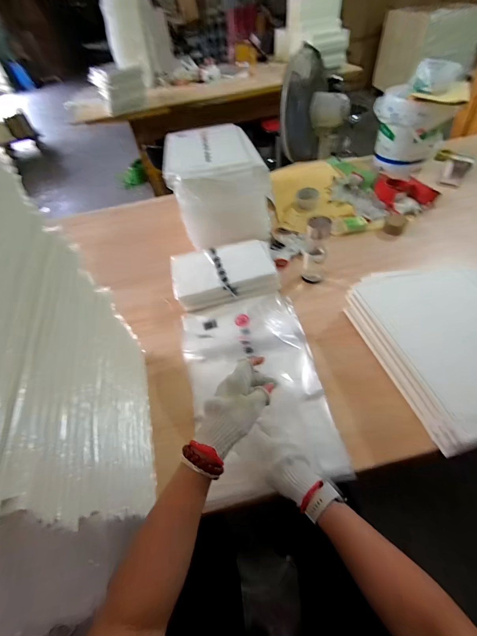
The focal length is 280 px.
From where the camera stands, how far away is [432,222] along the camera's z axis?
100.2cm

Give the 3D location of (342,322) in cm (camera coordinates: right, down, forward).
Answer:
(27.3, 1.1, 73.1)

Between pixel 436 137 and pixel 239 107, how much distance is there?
5.933 ft

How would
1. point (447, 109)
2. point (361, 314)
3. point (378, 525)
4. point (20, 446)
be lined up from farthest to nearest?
point (378, 525) > point (447, 109) > point (361, 314) > point (20, 446)

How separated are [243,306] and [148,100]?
7.514ft

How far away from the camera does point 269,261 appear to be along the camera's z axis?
2.758 feet

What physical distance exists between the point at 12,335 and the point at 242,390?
259 mm

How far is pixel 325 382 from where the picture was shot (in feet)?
2.095

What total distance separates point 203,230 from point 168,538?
842 mm

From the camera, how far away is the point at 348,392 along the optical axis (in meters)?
0.609

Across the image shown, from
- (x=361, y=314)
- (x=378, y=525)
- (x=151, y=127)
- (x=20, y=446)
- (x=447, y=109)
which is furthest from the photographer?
(x=151, y=127)

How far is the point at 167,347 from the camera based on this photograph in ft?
2.532

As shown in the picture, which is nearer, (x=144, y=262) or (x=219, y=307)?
(x=219, y=307)

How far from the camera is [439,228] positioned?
0.968 meters

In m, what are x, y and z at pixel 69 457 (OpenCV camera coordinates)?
(-0.182, 0.150, 0.301)

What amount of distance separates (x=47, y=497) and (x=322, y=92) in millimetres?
1568

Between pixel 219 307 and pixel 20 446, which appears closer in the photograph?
pixel 20 446

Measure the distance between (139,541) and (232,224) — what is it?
86.5cm

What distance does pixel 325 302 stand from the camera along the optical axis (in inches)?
30.82

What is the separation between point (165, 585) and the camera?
0.998 ft

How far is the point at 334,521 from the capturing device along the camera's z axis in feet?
1.287

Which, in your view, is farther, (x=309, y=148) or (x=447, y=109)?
(x=309, y=148)

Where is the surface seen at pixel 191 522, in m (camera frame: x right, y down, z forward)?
(-0.057, 0.247, 0.339)
